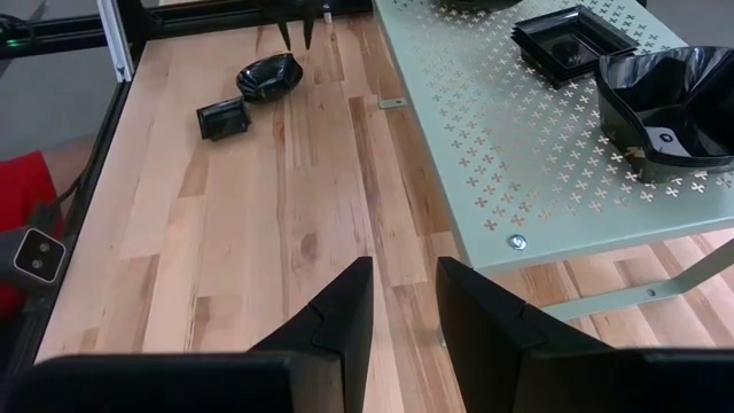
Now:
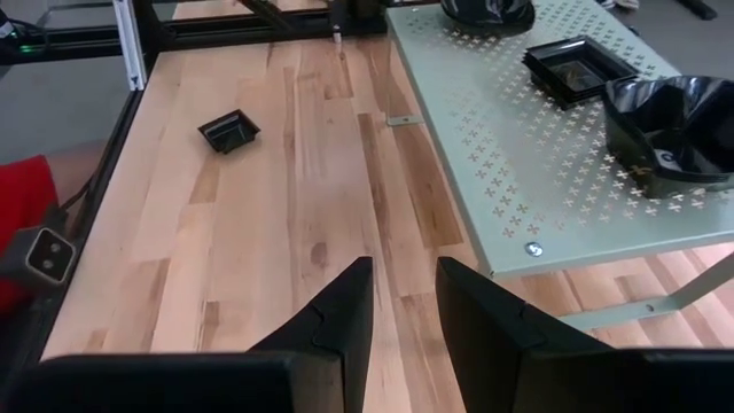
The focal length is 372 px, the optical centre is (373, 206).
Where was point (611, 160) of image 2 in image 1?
[605, 141]
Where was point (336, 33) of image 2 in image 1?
[326, 13]
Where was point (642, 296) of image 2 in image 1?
[643, 280]
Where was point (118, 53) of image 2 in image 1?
[104, 43]
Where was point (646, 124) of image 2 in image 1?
[643, 101]
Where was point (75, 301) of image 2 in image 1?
[67, 299]
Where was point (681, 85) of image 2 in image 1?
[683, 57]
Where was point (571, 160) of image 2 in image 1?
[562, 143]
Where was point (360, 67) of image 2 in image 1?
[351, 47]
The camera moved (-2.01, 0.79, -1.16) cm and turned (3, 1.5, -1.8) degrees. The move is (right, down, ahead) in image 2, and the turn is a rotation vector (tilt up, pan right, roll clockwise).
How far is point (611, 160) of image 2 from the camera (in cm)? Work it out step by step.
Same point in image 1: (605, 141)
Lens distortion: small
Without the rotation = (605, 141) rotated by (-3, -1.5, 1.8) degrees = (592, 169)
Parallax in x = 592 - 611 = -19 px
Pixels from centre = 592 - 373 = 219 px
Depth = (focal length × move right - pixels from centre × move ahead) / parallax = (372 × (-2.01) - 219 × (-1.16)) / (-19) = (-747.72 - (-254.04)) / (-19) = -493.68 / (-19) = 26.0 cm
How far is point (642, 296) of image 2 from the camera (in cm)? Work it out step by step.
Same point in image 1: (643, 280)
Lens distortion: small
Without the rotation = (643, 280) rotated by (-3, -1.5, 1.8) degrees = (629, 307)
Parallax in x = 629 - 642 = -13 px
Pixels from centre = 629 - 373 = 256 px
Depth = (focal length × move right - pixels from centre × move ahead) / parallax = (372 × (-2.01) - 256 × (-1.16)) / (-13) = (-747.72 - (-296.96)) / (-13) = -450.76 / (-13) = 34.7 cm
